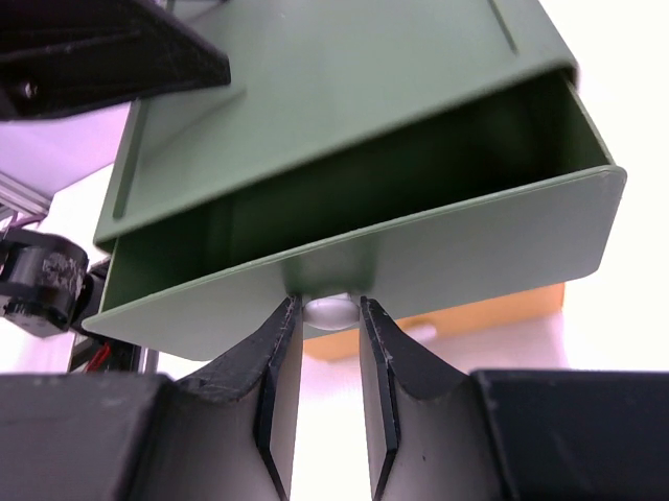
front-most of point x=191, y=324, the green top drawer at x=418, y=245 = green top drawer at x=418, y=245
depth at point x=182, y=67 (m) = 0.160
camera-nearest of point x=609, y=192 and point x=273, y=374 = point x=273, y=374
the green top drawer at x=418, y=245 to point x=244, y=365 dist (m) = 0.065
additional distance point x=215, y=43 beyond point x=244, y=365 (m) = 0.124
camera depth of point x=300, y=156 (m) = 0.141
